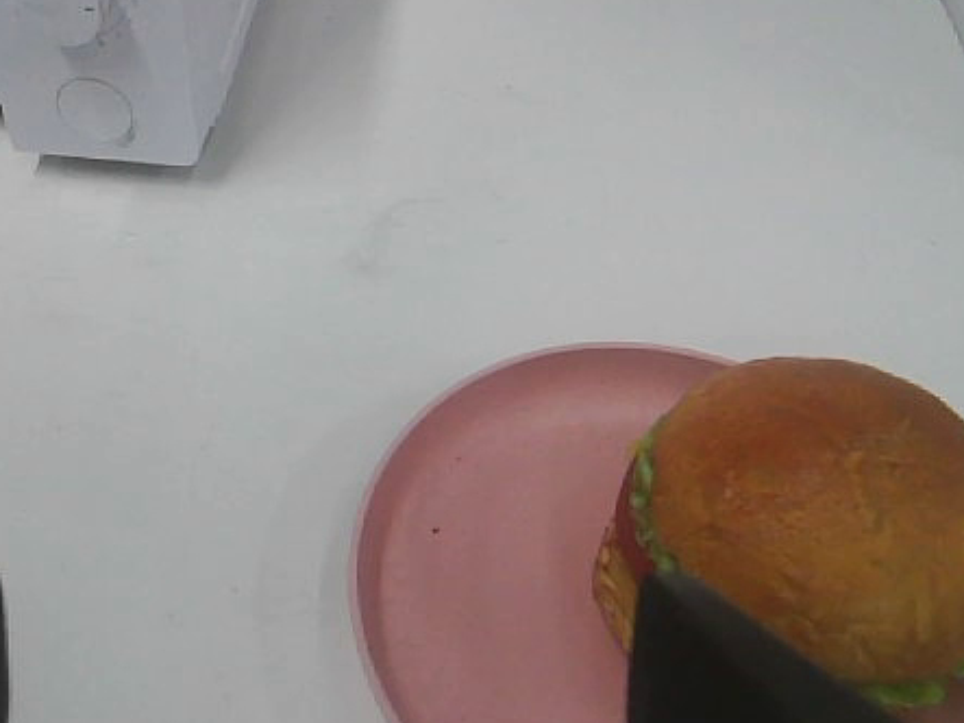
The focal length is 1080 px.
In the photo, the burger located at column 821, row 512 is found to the right of the gripper.
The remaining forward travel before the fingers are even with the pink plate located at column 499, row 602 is 21.7 cm.
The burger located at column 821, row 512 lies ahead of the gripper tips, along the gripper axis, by 15.2 cm.
